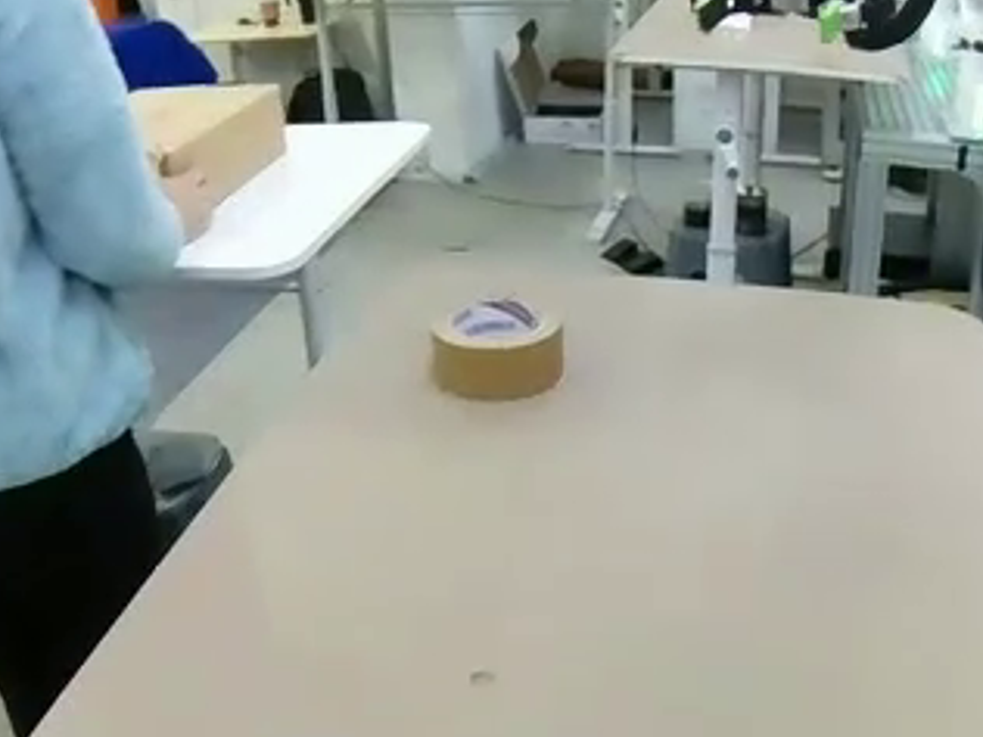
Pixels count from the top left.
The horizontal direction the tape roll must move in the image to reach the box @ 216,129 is left.
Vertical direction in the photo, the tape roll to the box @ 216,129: up.
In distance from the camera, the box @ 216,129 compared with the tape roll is farther.
